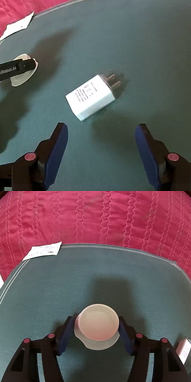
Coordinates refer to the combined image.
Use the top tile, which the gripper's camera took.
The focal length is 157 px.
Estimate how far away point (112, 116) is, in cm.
15.6
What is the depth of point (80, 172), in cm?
12.8
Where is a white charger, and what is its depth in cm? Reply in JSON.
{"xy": [91, 98], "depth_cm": 15.2}
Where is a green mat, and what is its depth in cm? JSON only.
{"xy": [151, 46], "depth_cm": 20.4}
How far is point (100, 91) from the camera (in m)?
0.15
